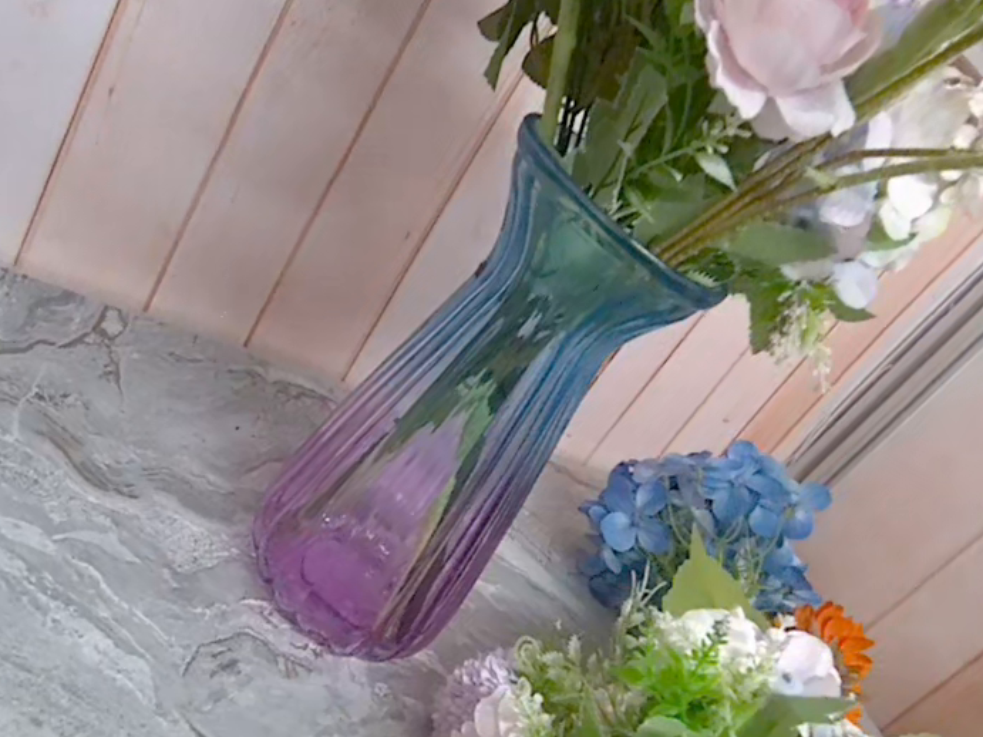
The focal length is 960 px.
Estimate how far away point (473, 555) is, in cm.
41.9
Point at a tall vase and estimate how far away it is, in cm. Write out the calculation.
Pixel: (397, 495)
Edges: (284, 613), (611, 222)
Span in the image = sqrt((611 - 284)**2 + (613 - 222)**2) = 510 px
Real span ~ 20.8 cm
Distance from the camera = focal length * real span / span in the image = 960 * 20.8 / 510 = 39.2 cm
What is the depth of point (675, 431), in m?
0.800
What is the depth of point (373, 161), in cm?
55.6
